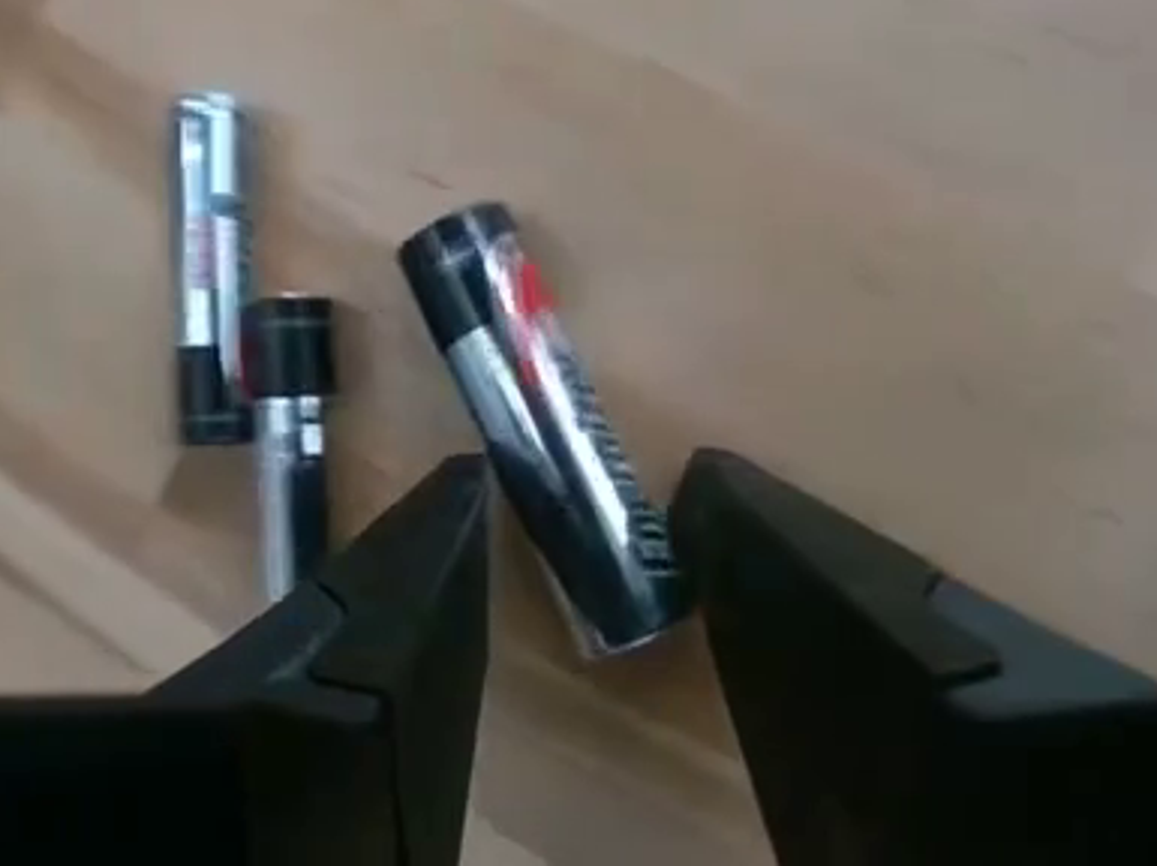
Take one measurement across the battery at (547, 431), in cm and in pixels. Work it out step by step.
Physical span ≈ 5.1 cm
Endpoints: (439, 218), (653, 639)
Span in the image = sqrt((653 - 439)^2 + (639 - 218)^2) = 472 px
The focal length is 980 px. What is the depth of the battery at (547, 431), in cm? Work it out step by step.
Distance = focal length * physical span / span in the image = 980 * 5.1 / 472 = 10.6 cm
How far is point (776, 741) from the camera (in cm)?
8.3
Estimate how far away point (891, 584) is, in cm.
7.3
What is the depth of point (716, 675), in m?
0.109
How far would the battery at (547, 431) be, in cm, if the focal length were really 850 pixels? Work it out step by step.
Distance = focal length * physical span / span in the image = 850 * 5.1 / 472 = 9.2 cm
